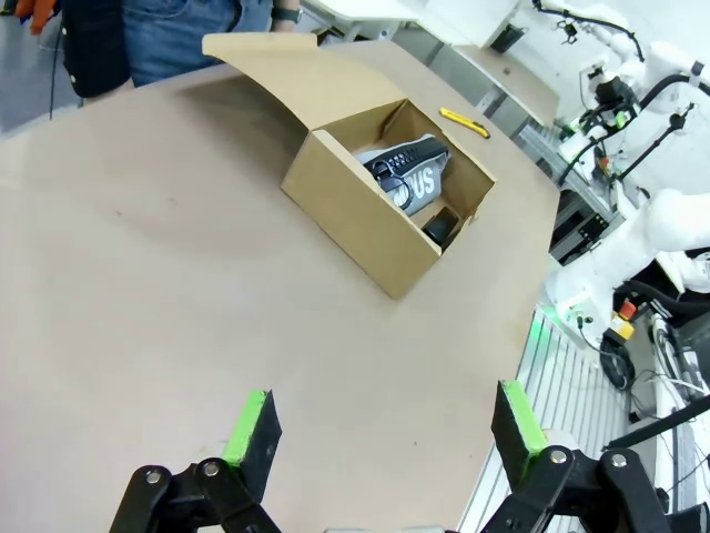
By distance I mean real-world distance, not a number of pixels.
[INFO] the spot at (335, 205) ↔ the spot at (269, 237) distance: 0.076m
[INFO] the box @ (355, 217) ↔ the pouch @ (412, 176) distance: 0.086m
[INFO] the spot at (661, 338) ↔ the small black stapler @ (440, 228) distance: 0.885m
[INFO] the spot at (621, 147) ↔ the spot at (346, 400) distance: 2.815m
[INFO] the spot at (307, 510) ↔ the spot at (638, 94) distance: 0.981m
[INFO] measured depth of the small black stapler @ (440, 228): 0.480m
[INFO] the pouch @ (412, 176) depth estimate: 0.438m
